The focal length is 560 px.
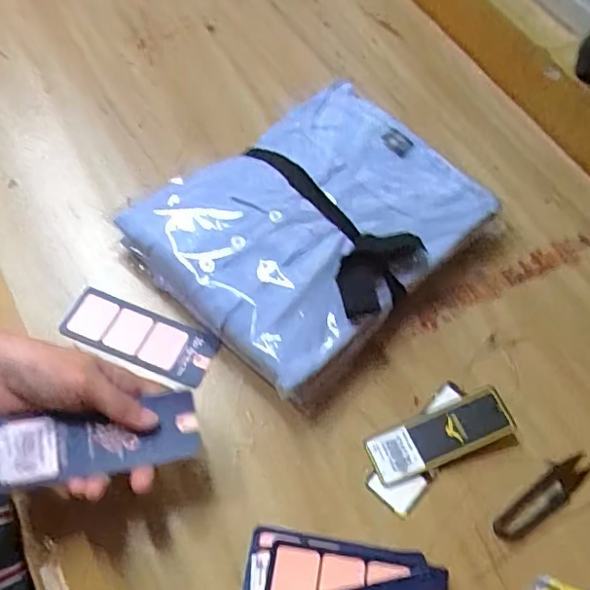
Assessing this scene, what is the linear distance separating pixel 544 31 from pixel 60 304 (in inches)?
21.81

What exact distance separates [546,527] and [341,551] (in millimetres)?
156

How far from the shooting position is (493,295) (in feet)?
1.629

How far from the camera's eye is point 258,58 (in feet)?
2.107

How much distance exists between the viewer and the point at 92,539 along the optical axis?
1.202 ft

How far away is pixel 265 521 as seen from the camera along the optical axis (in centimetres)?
38.3

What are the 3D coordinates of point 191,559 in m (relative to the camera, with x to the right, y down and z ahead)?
(-0.069, 0.175, 0.365)

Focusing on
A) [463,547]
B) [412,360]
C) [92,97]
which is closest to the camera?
[463,547]

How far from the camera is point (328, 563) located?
366 millimetres

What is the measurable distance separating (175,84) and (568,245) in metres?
0.433

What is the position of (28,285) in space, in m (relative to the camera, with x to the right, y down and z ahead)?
(-0.224, -0.008, 0.474)

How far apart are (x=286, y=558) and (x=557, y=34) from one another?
0.581 meters

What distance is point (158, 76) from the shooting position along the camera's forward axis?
1.972ft

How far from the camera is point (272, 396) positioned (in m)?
0.427

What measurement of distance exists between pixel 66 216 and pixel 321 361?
263mm

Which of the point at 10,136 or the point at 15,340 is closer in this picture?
the point at 15,340

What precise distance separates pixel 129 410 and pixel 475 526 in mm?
256

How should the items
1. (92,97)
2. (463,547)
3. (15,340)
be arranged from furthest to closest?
(92,97)
(463,547)
(15,340)

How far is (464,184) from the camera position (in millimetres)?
495

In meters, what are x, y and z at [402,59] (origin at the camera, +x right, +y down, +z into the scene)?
(0.128, -0.279, 0.664)

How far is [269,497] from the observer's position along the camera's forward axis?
394 mm

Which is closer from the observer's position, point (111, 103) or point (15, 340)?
point (15, 340)

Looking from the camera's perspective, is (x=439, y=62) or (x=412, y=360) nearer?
(x=412, y=360)
